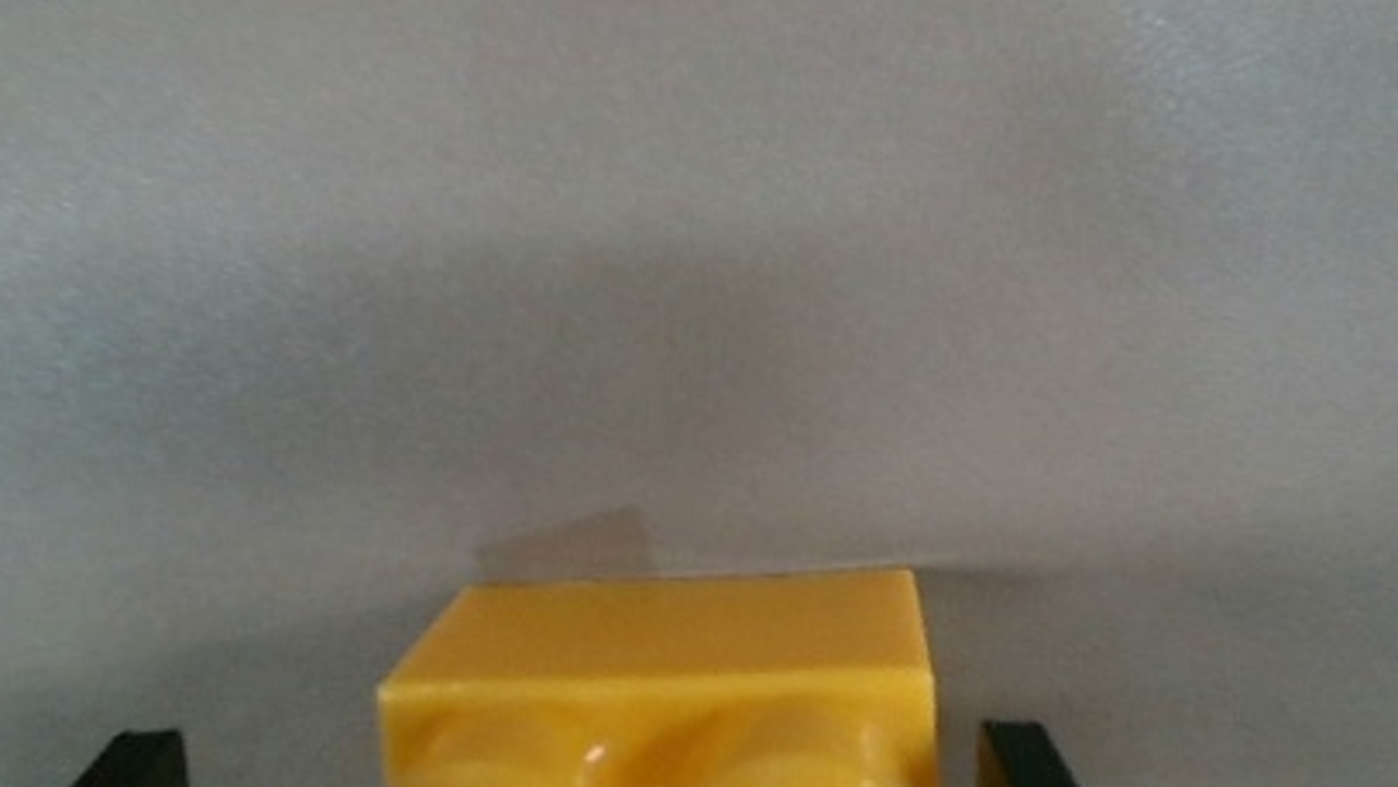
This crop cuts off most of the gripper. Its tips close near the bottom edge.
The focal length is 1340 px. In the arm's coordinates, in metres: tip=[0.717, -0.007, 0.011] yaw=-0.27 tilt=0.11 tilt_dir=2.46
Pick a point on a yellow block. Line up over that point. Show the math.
Yellow block: pixel (688, 764)
Where the gripper would land: (590, 752)
Gap right in the image ≈ 0.014 m
Gap up in the image ≈ 0.007 m
Image right, in the arm's axes = (cos(yaw), sin(yaw)) = (cos(-0.27), sin(-0.27)) = (0.964, -0.267)
Image up, in the arm's axes = (-sin(yaw), cos(yaw)) = (0.267, 0.964)
Move = gap right × image right + gap up × image up = 0.014 × (0.964, -0.267) + 0.007 × (0.267, 0.964) = (0.015, 0.003) m
New position = tip + move = (0.717, -0.007) + (0.015, 0.003) = (0.732, -0.004) m
Length of the move = √(0.015² + 0.003²) = 0.015 m
Lined up before the move (within 0.02 m)? 0.015 < 0.02, so yes
